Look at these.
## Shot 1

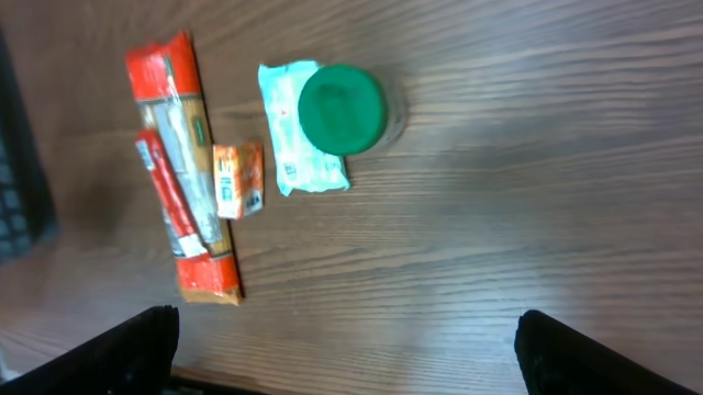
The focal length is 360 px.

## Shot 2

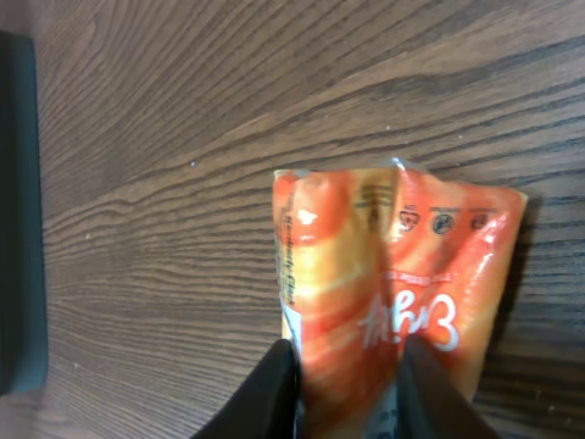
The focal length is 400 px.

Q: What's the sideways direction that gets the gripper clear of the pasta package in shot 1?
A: right
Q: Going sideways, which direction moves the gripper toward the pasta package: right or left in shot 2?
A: right
